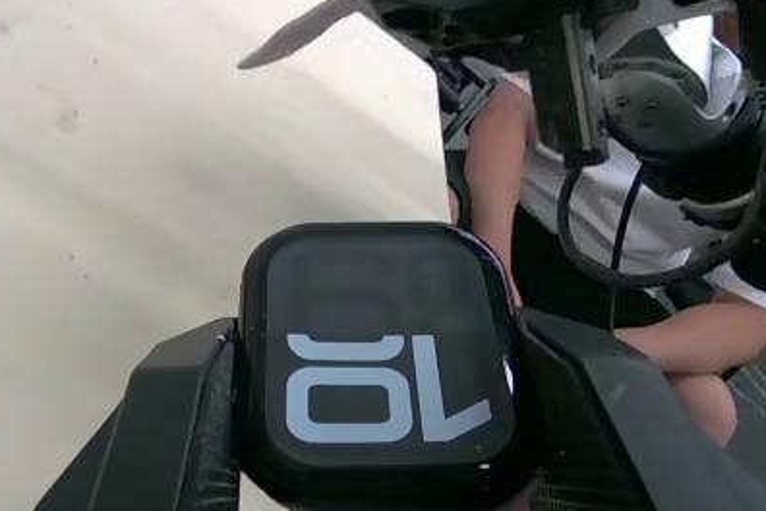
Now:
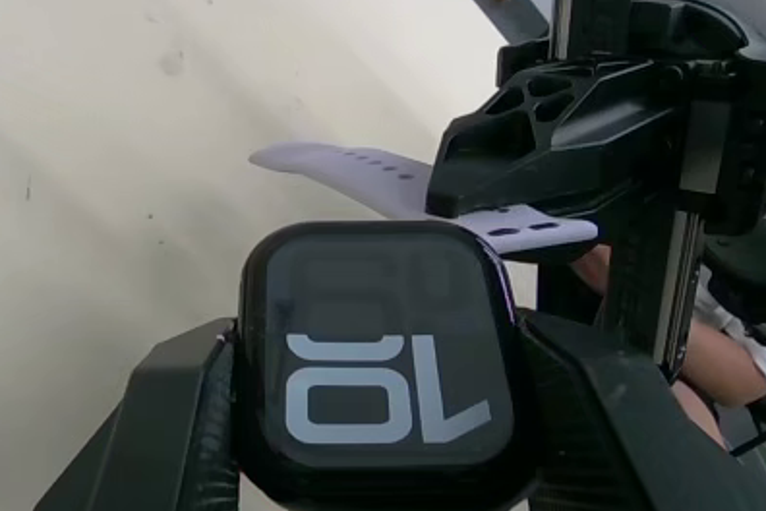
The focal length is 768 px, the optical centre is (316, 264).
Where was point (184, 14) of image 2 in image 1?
[72, 76]
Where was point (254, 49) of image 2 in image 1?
[146, 93]
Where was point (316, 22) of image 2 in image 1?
[203, 57]
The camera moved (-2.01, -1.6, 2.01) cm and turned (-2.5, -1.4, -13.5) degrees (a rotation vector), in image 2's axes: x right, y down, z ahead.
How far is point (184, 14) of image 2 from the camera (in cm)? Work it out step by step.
In image 1: (72, 76)
Lens distortion: small
With the camera's turn undone = (72, 76) rotated by (2.5, 1.4, 13.5) degrees = (144, -8)
Parallax in x = 144 - 184 = -40 px
Pixels from centre = 144 - 316 = -172 px
Depth = (focal length · move right - pixels from centre · move ahead) / parallax = (768 · (-2.01) - (-172) · 2.01) / (-40) = (-1543.68 - (-345.72)) / (-40) = -1197.96 / (-40) = 29.9 cm
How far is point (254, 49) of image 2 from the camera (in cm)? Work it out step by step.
In image 1: (146, 93)
Lens distortion: small
With the camera's turn undone = (146, 93) rotated by (2.5, 1.4, 13.5) degrees = (212, 25)
Parallax in x = 212 - 254 = -42 px
Pixels from centre = 212 - 316 = -104 px
Depth = (focal length · move right - pixels from centre · move ahead) / parallax = (768 · (-2.01) - (-104) · 2.01) / (-42) = (-1543.68 - (-209.04)) / (-42) = -1334.64 / (-42) = 31.8 cm
